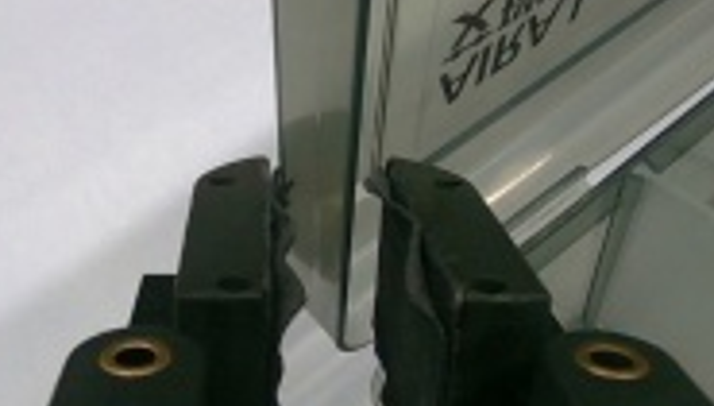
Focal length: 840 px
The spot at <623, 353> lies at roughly 7.6 cm from the camera.
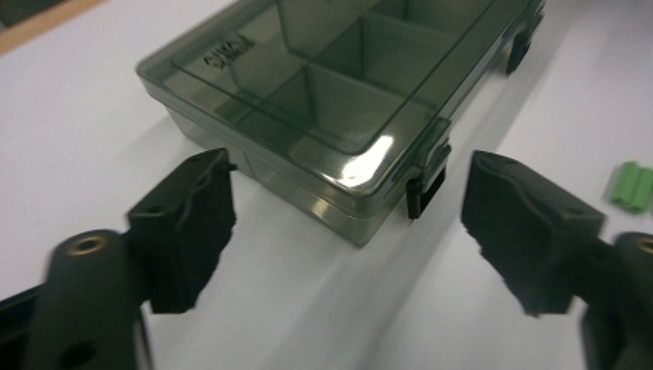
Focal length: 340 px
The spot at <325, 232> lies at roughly 15.1 cm from the camera.
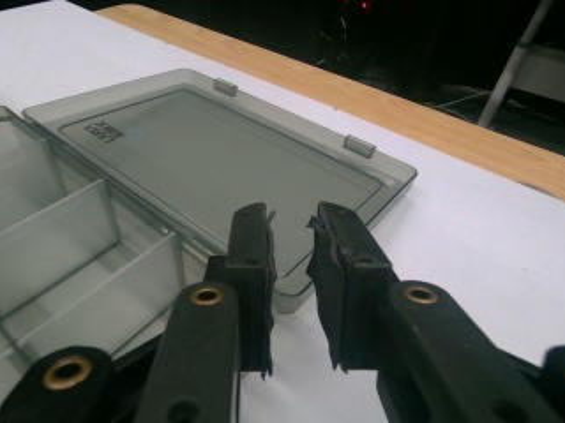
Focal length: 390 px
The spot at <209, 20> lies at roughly 134.2 cm from the camera.
